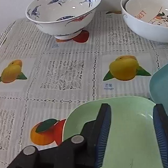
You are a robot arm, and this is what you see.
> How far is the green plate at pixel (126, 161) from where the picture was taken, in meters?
0.201 m
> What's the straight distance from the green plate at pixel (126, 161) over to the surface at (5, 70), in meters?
0.312 m
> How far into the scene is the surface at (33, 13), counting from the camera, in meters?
0.363 m
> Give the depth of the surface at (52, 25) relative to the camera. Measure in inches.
12.0 in
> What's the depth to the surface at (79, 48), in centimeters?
35.7 cm
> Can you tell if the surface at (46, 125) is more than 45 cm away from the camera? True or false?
False
